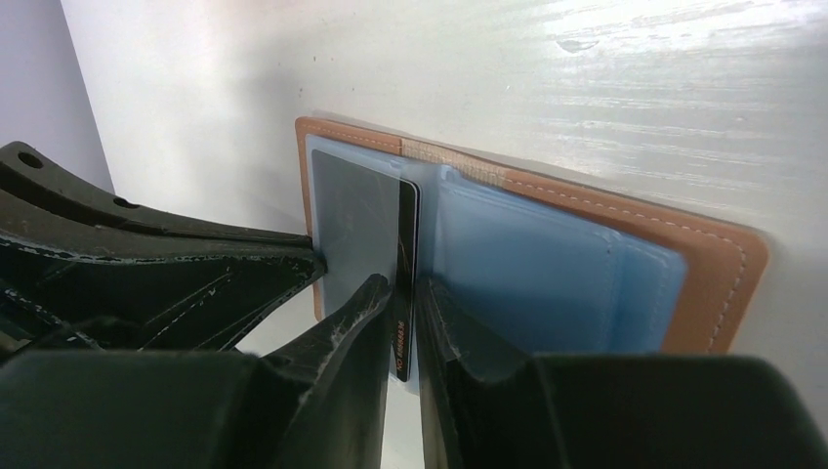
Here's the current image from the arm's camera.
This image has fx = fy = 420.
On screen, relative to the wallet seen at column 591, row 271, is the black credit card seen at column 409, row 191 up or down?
up

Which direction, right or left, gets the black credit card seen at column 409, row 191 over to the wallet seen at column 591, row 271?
right

